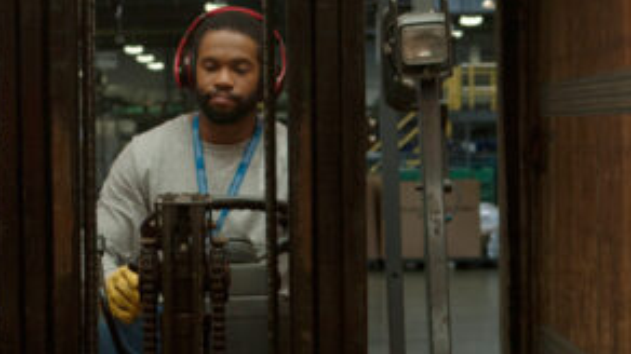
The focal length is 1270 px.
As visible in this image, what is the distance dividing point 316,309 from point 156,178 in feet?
3.94

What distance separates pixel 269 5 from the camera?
11.4 ft

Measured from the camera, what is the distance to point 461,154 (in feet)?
75.8

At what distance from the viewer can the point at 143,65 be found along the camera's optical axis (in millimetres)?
27952

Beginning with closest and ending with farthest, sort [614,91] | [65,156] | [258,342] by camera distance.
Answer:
[65,156]
[258,342]
[614,91]

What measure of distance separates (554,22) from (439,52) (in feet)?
11.3

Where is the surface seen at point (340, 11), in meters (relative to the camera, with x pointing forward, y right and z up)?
(3.29, 0.06, 0.42)

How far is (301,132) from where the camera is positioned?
10.7 ft

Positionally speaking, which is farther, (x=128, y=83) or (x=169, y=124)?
(x=128, y=83)

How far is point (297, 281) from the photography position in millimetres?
3263

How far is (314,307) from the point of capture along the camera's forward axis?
129 inches

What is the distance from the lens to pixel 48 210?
3225 mm

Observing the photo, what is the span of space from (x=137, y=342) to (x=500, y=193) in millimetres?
3660

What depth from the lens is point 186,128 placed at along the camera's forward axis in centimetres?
439

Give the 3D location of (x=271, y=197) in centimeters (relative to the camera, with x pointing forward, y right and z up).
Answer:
(341, -12, -5)

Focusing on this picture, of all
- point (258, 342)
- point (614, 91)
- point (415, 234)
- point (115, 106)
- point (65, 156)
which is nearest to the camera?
point (65, 156)

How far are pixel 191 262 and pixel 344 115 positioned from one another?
57 cm

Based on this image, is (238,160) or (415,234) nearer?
(238,160)

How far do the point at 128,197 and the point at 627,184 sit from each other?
1.99 m

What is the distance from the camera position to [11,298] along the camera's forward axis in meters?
3.21

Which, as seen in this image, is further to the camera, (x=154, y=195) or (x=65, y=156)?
(x=154, y=195)

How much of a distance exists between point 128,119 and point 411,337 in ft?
49.2

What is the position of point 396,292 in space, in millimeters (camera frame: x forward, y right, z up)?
(4467, 280, -404)
